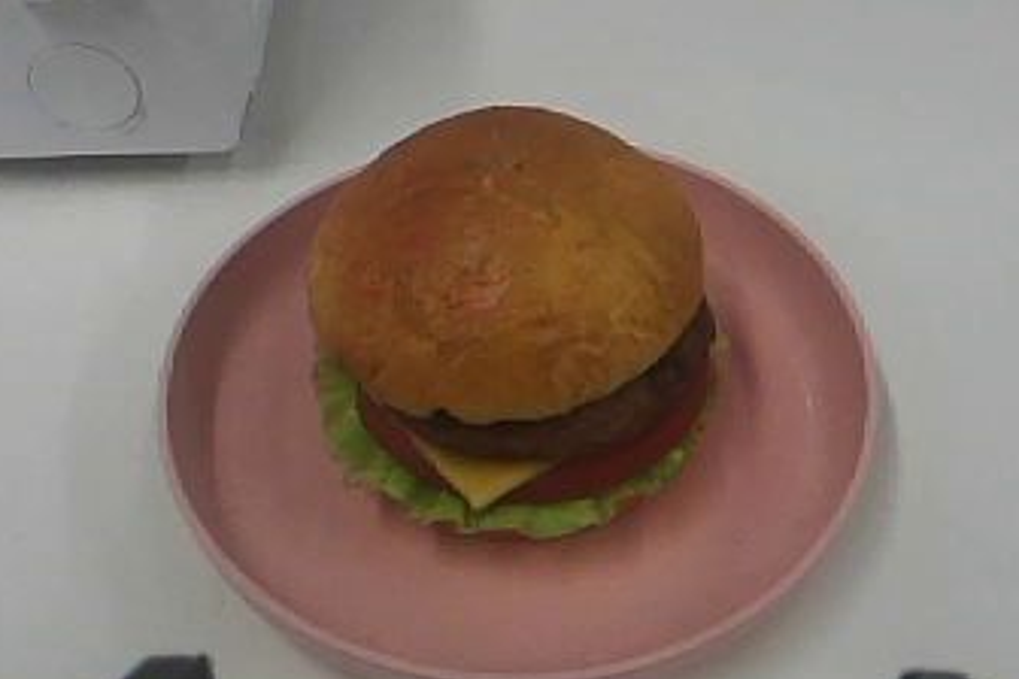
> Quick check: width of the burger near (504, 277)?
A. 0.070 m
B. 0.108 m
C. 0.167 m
B
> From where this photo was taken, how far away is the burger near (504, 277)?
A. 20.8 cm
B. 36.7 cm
B
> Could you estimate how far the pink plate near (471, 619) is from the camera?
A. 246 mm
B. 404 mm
B
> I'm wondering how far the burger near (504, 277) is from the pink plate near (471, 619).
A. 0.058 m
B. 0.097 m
B
